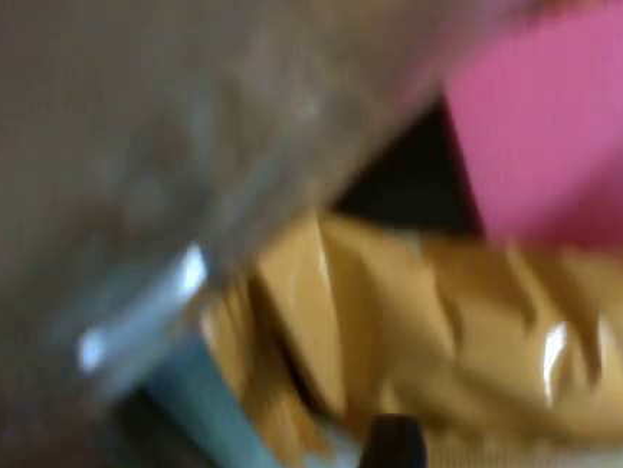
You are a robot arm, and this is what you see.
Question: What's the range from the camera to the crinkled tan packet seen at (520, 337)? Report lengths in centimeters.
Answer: 12.9 cm.

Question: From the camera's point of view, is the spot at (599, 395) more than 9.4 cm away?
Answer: Yes.

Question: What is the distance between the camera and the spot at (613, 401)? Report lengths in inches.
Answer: 5.0 in.

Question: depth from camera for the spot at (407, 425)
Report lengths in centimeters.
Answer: 10.6 cm.

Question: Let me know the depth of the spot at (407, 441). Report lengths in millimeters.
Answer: 100 mm.

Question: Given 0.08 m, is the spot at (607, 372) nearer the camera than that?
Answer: No.

